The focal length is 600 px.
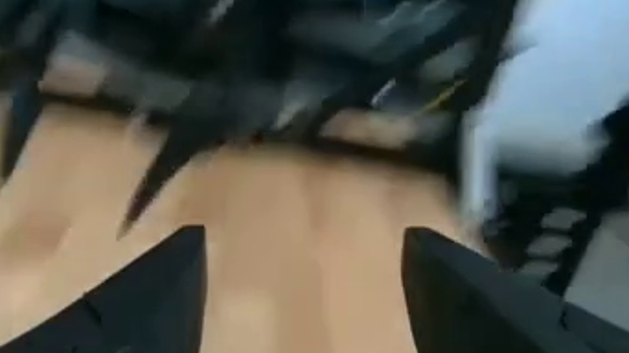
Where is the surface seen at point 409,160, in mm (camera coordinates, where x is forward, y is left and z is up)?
(851, -129, 23)

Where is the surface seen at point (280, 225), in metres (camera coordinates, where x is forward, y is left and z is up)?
(0.640, 0.038, -0.052)

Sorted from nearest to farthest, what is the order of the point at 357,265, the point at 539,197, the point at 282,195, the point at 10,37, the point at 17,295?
the point at 10,37, the point at 17,295, the point at 357,265, the point at 282,195, the point at 539,197

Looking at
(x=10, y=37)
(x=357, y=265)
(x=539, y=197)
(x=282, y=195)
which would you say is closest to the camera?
(x=10, y=37)

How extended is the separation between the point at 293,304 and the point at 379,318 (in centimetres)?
7.7

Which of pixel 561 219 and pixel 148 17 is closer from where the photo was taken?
pixel 148 17

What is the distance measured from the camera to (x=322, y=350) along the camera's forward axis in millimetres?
479

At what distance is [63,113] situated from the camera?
0.761 meters

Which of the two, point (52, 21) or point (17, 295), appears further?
point (17, 295)

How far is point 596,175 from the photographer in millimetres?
874

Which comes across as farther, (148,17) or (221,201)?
(221,201)

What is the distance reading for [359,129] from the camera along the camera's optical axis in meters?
0.880

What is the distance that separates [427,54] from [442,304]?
2.366 ft

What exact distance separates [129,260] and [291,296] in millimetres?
147

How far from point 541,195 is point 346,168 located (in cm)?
27.0

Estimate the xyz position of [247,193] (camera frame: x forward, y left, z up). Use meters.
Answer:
(0.683, 0.079, -0.020)

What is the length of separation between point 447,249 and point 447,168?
2.441 feet

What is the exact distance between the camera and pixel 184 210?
24.41 inches

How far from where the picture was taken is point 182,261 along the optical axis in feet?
0.287

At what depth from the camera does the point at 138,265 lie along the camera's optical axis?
0.286ft

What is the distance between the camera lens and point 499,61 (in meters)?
0.763

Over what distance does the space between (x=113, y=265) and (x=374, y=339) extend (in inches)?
9.13

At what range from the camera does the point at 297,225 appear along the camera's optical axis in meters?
0.649
